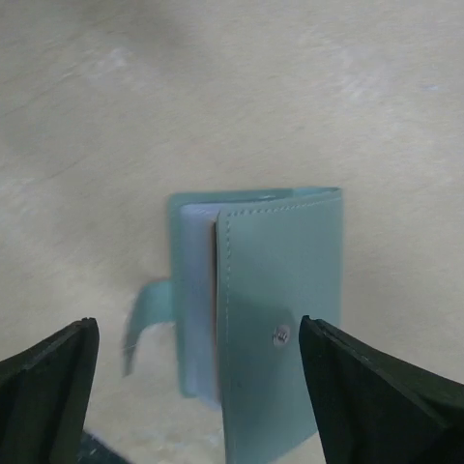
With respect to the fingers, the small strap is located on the left.
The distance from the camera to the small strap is 0.206 m.
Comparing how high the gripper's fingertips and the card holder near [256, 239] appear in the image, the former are lower.
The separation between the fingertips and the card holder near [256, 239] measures 0.042 m.
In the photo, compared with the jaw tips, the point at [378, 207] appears higher.
